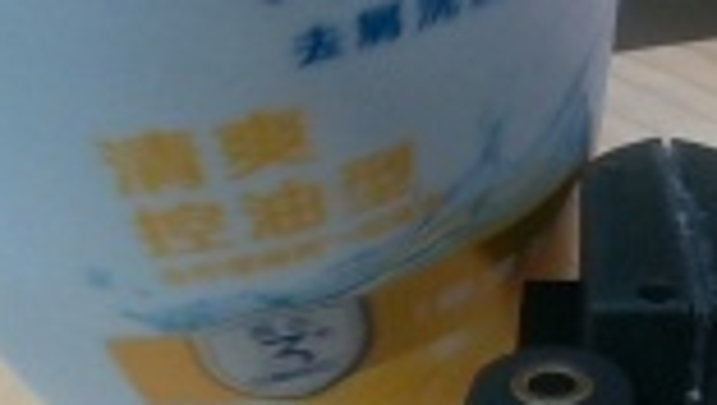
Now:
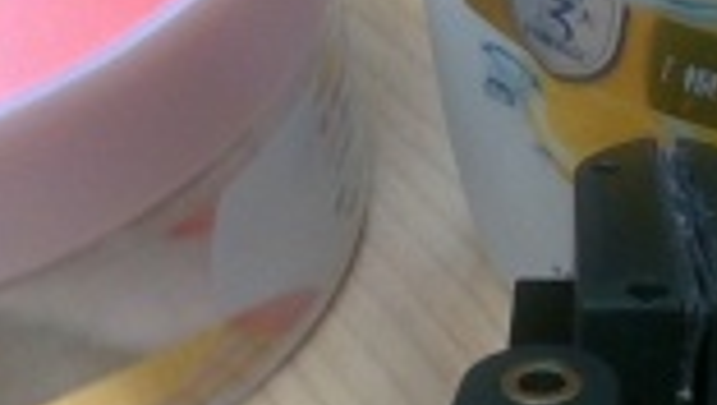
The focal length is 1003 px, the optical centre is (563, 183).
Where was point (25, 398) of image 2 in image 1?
out of view
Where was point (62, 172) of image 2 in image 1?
out of view
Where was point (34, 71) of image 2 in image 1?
out of view
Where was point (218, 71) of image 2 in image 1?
out of view
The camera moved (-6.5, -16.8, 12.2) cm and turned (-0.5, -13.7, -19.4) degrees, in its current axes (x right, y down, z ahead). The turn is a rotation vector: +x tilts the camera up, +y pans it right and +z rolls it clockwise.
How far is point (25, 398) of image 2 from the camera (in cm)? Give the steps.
In image 1: out of view, so can't triangulate
Estimated depth ≈ 10.8 cm
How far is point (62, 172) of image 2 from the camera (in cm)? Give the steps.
In image 1: out of view, so can't triangulate
Estimated depth ≈ 8.7 cm
